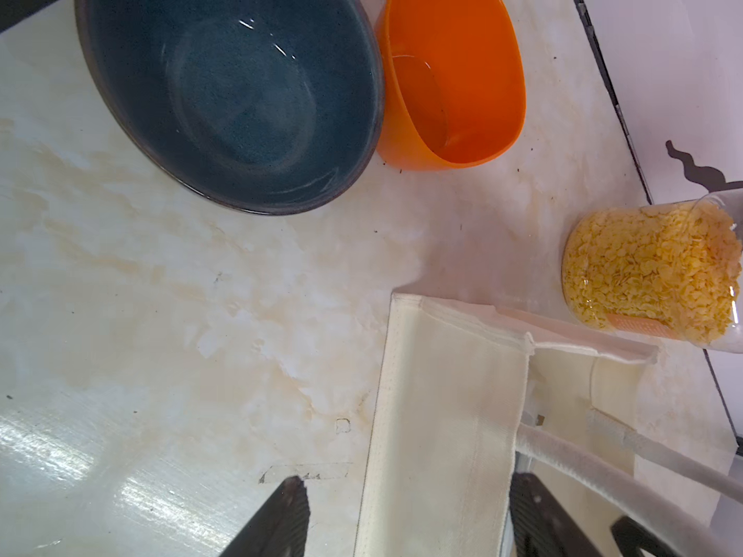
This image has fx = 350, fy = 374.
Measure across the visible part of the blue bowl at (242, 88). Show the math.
Real span ~ 13.2 cm
Opposite edges: (108, 107), (383, 107)
Apparent span = 383 - 108 = 275 px
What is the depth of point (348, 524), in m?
0.293
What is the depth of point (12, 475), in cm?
19.0
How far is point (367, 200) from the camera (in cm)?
28.2
